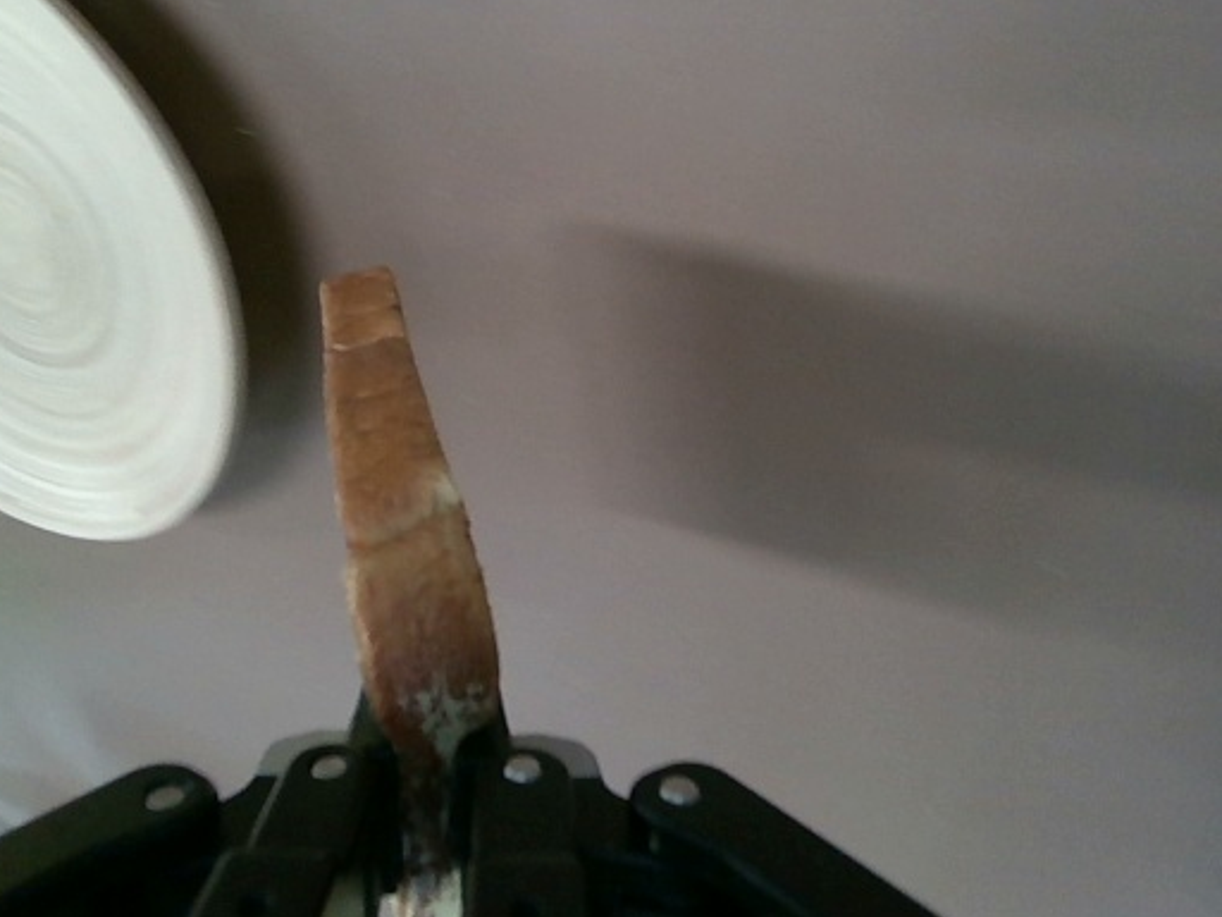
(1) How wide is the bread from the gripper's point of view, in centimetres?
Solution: 1.7 centimetres
